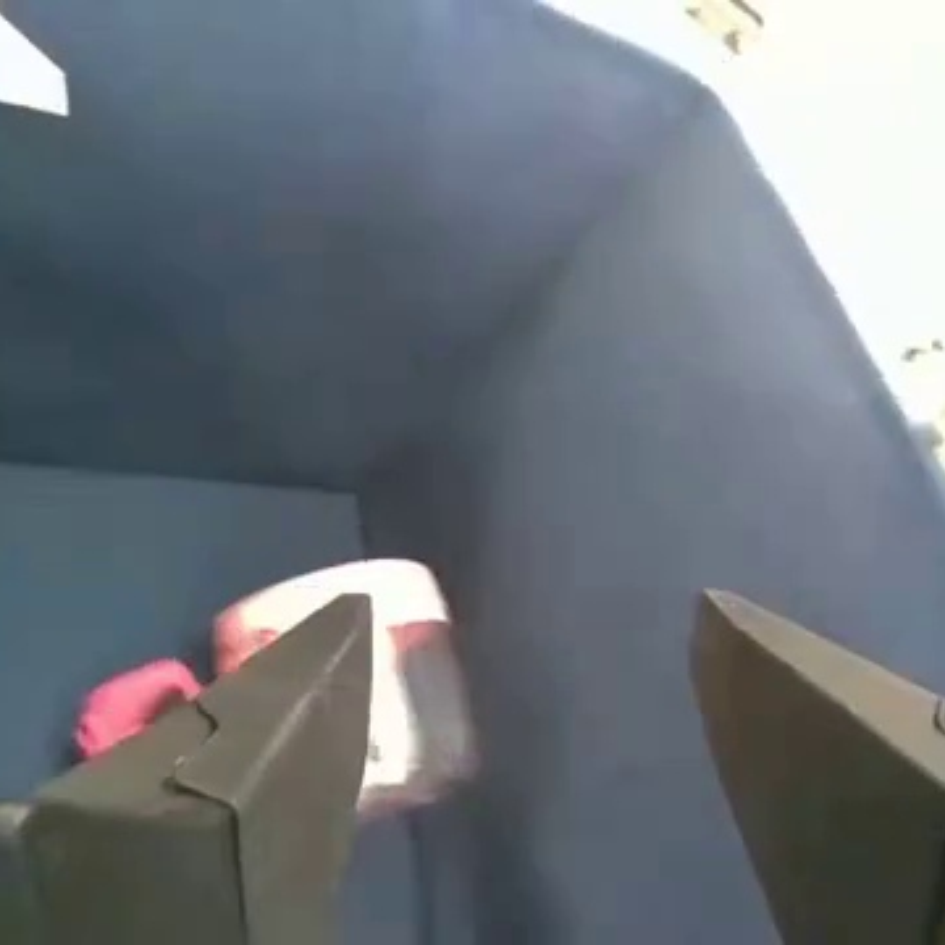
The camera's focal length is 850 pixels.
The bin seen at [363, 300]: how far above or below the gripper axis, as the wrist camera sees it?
Roughly 3 millimeters up.

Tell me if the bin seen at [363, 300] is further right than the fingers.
no

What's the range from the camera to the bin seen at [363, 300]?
I'd estimate 330 millimeters.

